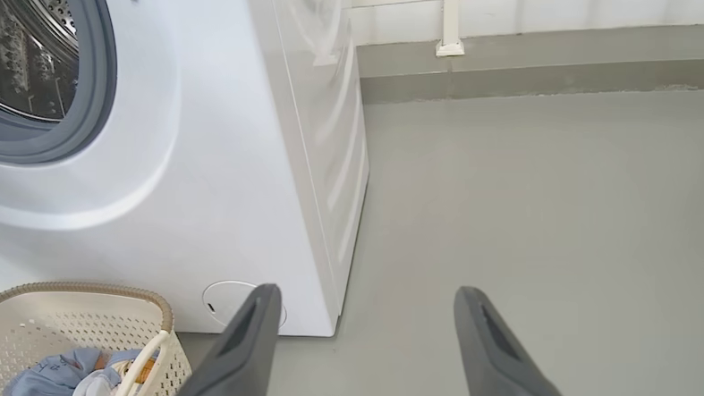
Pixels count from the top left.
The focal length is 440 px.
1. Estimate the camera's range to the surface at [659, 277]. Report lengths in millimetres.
579 millimetres
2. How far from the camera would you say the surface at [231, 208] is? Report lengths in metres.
0.444 metres
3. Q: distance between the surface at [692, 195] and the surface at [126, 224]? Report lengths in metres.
0.823 metres
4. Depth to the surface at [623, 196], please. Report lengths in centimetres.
72.5 centimetres
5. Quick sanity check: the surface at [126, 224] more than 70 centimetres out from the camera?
no
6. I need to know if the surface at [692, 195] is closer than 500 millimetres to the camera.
no
